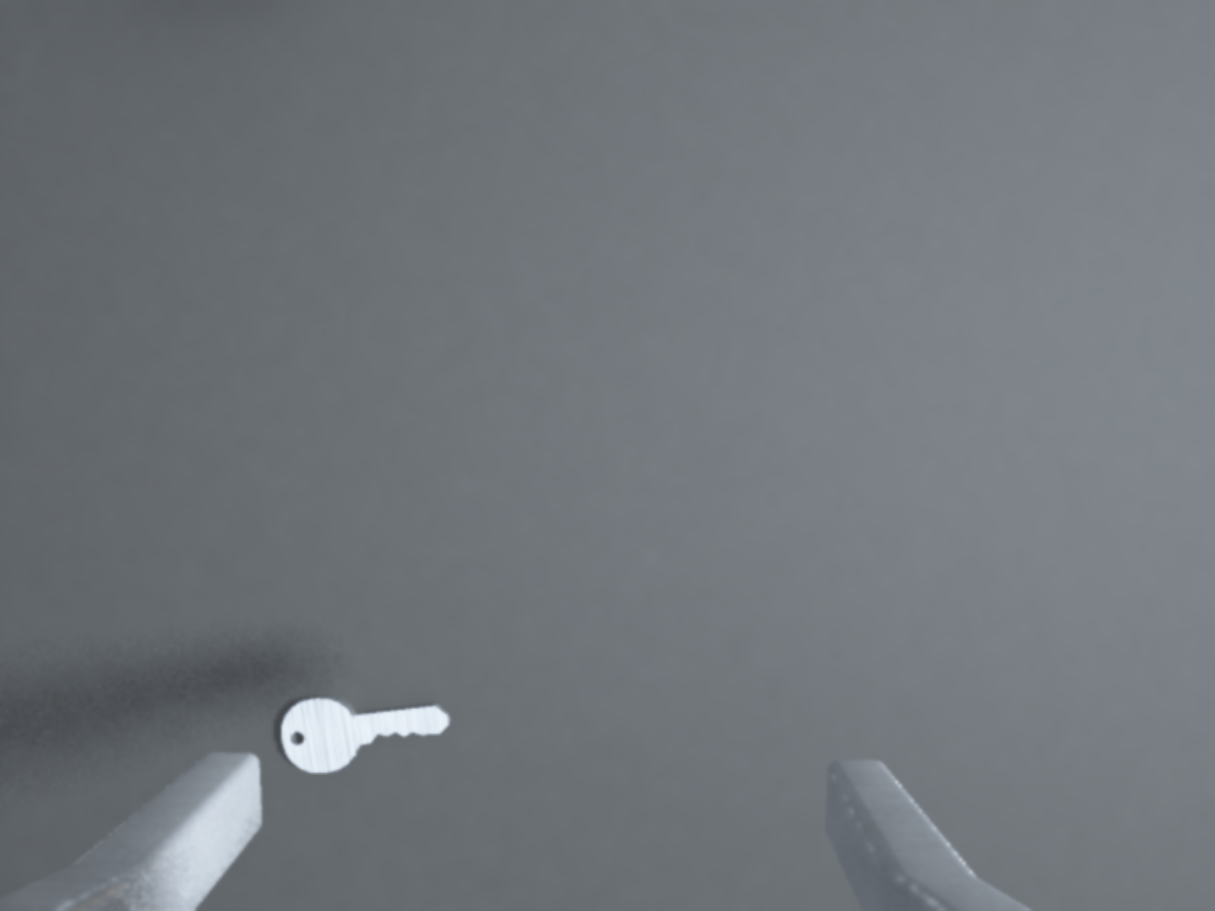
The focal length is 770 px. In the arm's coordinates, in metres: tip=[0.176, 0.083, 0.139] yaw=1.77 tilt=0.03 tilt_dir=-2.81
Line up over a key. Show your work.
Key: pixel (348, 729)
Where the gripper would land: (578, 607)
Gap right in the image ≈ -0.063 m
Gap up in the image ≈ -0.034 m
Image right, in the arm's axes = (cos(yaw), sin(yaw)) = (cos(1.77), sin(1.77)) = (-0.198, 0.980)
Image up, in the arm's axes = (-sin(yaw), cos(yaw)) = (-0.980, -0.198)
Move = gap right * image right + gap up * image up = -0.063 * (-0.198, 0.980) + (-0.034) * (-0.980, -0.198) = (0.046, -0.055) m
Goal = tip + move = (0.176, 0.083) + (0.046, -0.055) = (0.222, 0.028) m
Distance to move = sqrt(0.046^2 + (-0.055)^2) = 0.072 m
Lined up already (within 0.02 m)? 0.072 >= 0.02, so no
